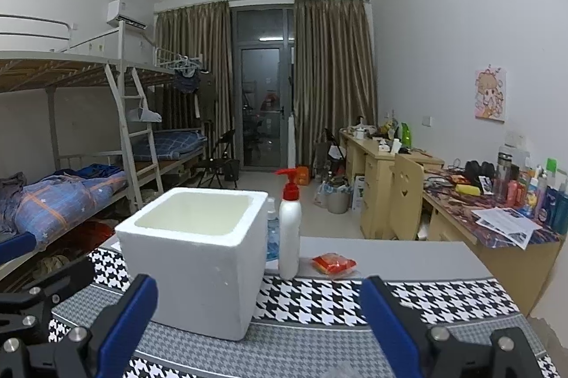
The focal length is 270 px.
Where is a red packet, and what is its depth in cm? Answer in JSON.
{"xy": [334, 264], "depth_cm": 46.9}
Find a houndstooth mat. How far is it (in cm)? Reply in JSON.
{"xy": [323, 308], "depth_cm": 39.5}
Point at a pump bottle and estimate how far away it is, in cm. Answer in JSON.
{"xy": [289, 229], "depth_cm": 43.9}
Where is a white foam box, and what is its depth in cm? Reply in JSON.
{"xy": [194, 255], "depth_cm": 29.2}
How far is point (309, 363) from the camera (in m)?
0.297
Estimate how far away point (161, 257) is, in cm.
30.4
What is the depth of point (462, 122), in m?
1.335
